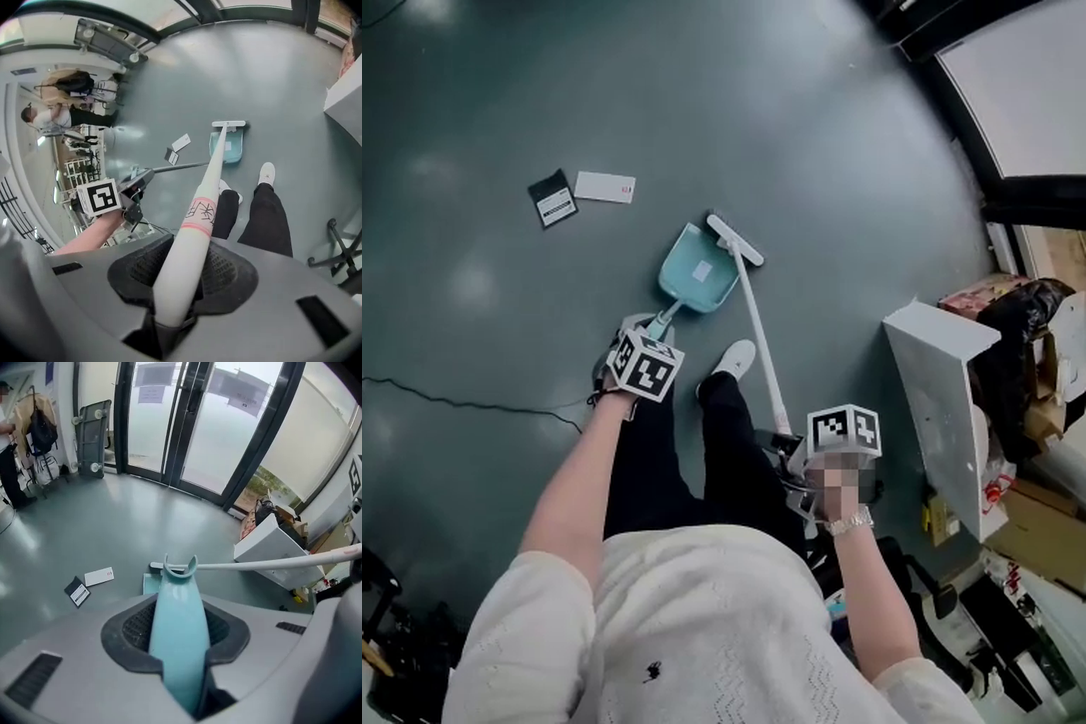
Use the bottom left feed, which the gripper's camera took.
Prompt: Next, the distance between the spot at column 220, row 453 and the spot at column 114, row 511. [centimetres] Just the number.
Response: 134.5

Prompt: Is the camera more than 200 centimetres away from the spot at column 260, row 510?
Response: No.

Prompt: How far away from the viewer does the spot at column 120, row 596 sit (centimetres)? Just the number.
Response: 60.3

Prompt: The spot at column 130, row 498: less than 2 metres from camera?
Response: Yes.

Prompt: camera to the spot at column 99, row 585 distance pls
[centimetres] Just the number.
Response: 59.0

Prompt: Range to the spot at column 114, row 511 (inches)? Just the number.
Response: 37.9

